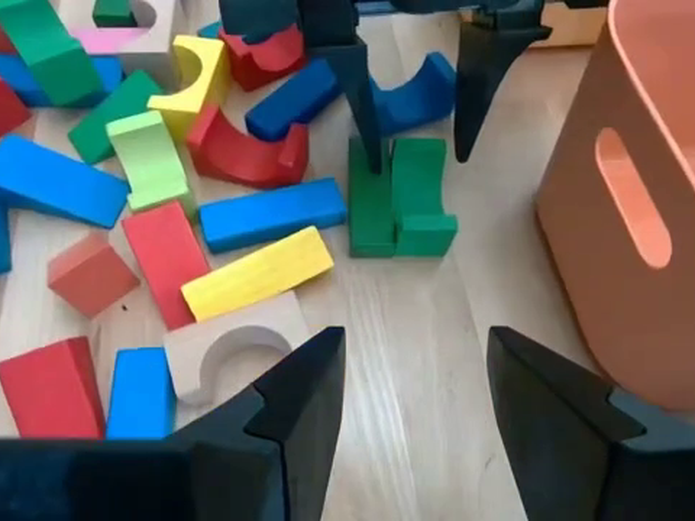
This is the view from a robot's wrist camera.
Check: the surface at (298, 39) nearer than 150 millimetres to camera?
(A) No (B) Yes
(A)
Tell me the distance from the viewpoint to the surface at (122, 293).
(A) 358 millimetres (B) 241 millimetres
(B)
From where this photo was taken, how far away is the surface at (475, 501)?
(A) 205 millimetres (B) 93 millimetres
(A)
